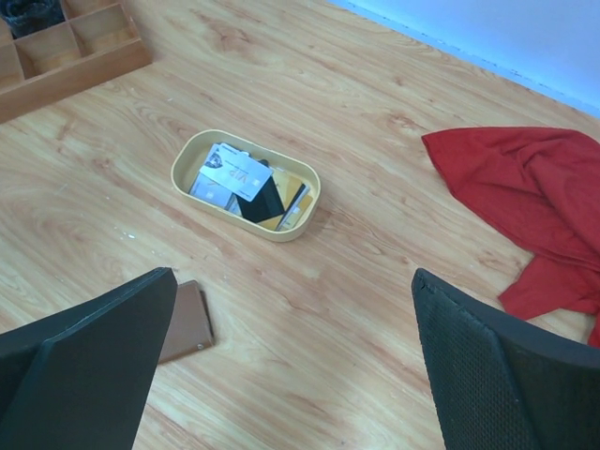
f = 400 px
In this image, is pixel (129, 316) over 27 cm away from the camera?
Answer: no
